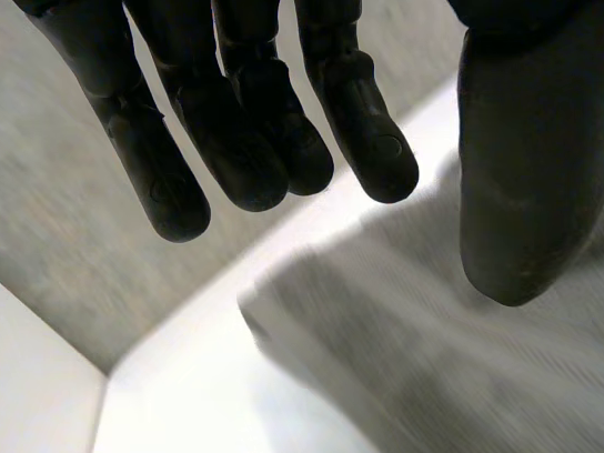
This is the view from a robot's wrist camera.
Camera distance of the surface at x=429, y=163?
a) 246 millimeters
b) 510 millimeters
b) 510 millimeters
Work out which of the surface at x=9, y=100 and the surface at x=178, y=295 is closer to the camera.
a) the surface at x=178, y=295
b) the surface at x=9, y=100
b) the surface at x=9, y=100
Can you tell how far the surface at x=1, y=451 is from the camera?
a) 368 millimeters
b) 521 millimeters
a) 368 millimeters
